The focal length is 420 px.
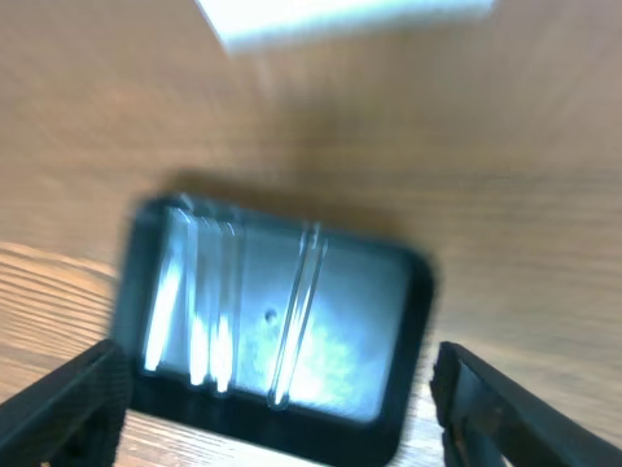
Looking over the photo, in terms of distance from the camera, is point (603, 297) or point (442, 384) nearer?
point (442, 384)

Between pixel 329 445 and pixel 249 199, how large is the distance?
14.5 centimetres

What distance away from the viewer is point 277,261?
23.5 cm

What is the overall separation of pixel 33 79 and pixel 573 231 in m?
0.314

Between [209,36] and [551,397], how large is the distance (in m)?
0.272

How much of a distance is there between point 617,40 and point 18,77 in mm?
326

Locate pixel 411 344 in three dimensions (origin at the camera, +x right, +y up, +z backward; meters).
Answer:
(0.054, -0.060, -0.233)

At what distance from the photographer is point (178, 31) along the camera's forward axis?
0.760 feet

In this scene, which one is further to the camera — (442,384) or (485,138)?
(485,138)

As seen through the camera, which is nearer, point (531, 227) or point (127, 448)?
point (531, 227)

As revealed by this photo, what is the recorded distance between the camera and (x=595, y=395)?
0.236 m

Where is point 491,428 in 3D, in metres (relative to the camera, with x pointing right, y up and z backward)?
(0.030, -0.032, -0.072)

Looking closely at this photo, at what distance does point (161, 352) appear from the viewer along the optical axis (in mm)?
240

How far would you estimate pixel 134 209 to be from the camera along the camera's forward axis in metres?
0.239

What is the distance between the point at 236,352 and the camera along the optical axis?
0.239 meters

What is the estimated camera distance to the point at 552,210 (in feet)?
0.755

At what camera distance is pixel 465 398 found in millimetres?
80
